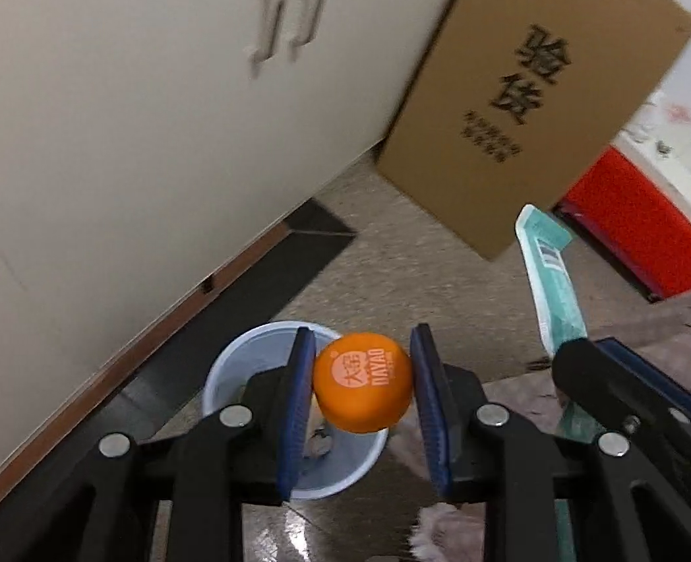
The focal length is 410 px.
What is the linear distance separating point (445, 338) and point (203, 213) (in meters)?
0.606

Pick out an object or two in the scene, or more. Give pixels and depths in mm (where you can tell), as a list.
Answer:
- red crate (647, 225): 1019 mm
- orange bottle cap (362, 381): 105 mm
- pale blue trash bin (239, 368)
- wrapper (552, 284): 137 mm

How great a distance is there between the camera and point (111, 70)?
0.259 meters

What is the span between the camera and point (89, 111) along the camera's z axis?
27.0 cm

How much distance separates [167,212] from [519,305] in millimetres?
894

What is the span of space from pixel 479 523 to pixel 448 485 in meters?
0.353

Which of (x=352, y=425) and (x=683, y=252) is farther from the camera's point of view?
(x=683, y=252)

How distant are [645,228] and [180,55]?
1.331 meters

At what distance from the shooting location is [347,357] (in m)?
0.111

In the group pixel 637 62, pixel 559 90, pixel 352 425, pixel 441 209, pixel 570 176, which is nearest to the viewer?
pixel 352 425

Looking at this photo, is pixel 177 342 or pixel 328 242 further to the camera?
pixel 328 242

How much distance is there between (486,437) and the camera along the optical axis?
0.073 metres

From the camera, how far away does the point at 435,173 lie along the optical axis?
3.248 feet

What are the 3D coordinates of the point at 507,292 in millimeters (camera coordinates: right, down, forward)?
(433, 38, 1030)

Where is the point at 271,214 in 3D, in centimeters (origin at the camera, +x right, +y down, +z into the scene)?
(-14.8, -13.3, 79.8)

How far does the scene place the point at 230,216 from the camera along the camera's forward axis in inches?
25.79

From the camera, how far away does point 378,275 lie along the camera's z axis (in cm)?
94.7

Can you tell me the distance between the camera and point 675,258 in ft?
3.308
